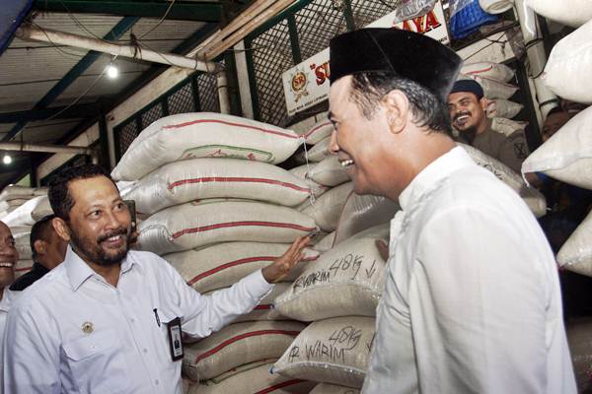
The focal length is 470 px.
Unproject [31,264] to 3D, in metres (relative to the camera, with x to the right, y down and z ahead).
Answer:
(-2.52, 0.64, 4.50)

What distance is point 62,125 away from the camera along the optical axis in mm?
7191

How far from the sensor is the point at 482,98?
7.71 feet

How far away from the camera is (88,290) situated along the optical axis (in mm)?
1646

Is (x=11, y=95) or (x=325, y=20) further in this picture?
(x=11, y=95)

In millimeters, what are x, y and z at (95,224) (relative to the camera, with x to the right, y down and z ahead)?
(-722, 98, 1699)

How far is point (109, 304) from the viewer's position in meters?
1.64

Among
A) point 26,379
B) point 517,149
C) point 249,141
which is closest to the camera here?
point 26,379

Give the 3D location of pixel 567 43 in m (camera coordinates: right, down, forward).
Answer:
(0.89, -0.50, 1.55)

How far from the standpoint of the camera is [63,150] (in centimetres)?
706

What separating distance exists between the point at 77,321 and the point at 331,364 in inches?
36.0

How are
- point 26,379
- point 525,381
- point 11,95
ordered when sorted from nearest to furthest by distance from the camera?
1. point 525,381
2. point 26,379
3. point 11,95

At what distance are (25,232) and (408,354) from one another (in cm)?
480

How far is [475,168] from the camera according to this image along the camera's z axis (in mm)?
807

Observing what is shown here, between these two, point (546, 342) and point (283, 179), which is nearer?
point (546, 342)

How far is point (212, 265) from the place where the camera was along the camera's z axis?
242cm

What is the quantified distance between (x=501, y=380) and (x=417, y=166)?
39cm

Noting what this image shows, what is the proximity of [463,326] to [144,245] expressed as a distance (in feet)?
7.08

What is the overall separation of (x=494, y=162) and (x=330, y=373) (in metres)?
1.03

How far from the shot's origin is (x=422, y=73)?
35.1 inches

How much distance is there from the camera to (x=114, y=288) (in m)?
1.70

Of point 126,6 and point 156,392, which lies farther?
point 126,6

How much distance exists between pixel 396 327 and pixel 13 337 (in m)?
1.29
